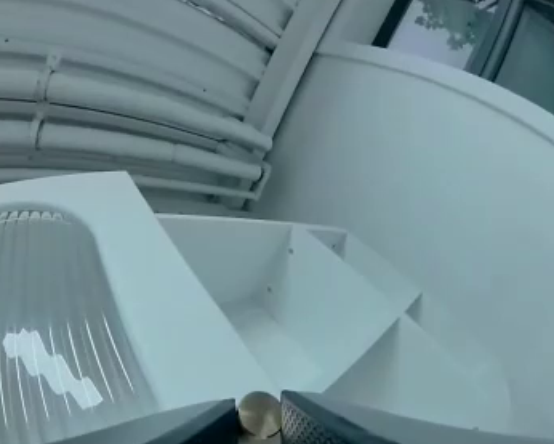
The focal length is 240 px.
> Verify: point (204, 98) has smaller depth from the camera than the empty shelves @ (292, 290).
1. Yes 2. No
2
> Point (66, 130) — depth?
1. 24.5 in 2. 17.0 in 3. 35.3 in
1
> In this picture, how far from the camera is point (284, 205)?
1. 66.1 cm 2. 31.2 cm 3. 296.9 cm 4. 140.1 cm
4
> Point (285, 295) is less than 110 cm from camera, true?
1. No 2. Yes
2
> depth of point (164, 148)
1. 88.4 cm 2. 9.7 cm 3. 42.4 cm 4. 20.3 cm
1
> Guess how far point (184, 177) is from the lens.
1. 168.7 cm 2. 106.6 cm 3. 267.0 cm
2
